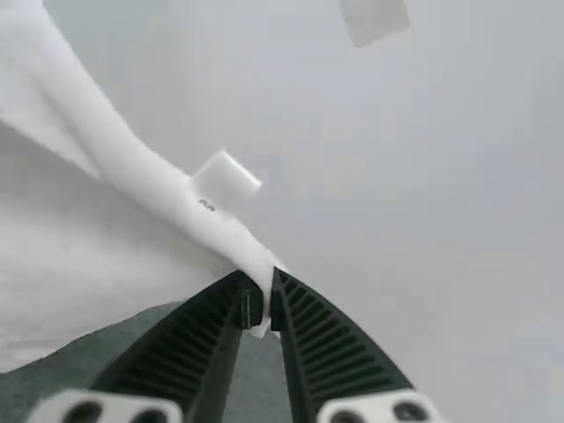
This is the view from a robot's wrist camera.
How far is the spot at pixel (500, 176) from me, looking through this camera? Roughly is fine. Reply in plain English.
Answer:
The camera's distance to the spot at pixel (500, 176) comes out to 19 in.
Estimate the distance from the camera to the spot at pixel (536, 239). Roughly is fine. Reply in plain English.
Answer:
The scene depth at the spot at pixel (536, 239) is 20 in.
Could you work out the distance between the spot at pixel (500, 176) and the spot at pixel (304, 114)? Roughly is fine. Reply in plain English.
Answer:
The distance separating the spot at pixel (500, 176) and the spot at pixel (304, 114) is roughly 10 in.
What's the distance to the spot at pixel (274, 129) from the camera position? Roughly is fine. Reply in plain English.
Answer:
The spot at pixel (274, 129) lies at roughly 20 in from the camera.
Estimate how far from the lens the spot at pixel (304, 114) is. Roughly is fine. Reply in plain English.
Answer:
Along the camera's viewing axis, the spot at pixel (304, 114) is 19 in out.
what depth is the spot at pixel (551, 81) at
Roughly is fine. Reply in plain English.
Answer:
The range from the camera to the spot at pixel (551, 81) is 16 in.
